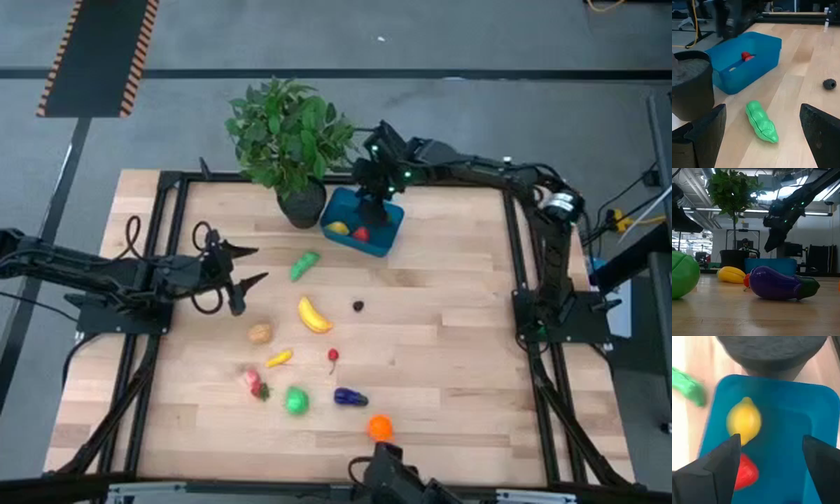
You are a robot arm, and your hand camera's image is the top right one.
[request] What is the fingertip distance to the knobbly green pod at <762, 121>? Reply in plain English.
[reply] It's 129 millimeters.
